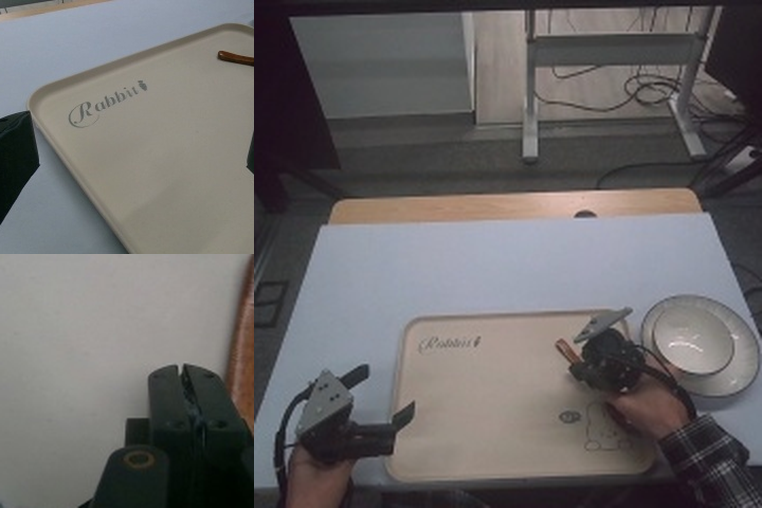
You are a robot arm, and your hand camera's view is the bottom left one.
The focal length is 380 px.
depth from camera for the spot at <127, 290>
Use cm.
Around 12.9 cm.

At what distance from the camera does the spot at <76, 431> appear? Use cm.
11.9 cm from the camera.

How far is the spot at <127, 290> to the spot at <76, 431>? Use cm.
Around 5.0 cm, point to point.

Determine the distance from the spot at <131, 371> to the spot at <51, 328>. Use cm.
I'd say 3.1 cm.

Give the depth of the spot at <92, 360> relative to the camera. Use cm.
It's 12.4 cm away.

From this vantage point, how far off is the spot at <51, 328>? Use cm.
The depth is 12.9 cm.

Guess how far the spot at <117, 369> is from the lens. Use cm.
Depth: 12.3 cm.

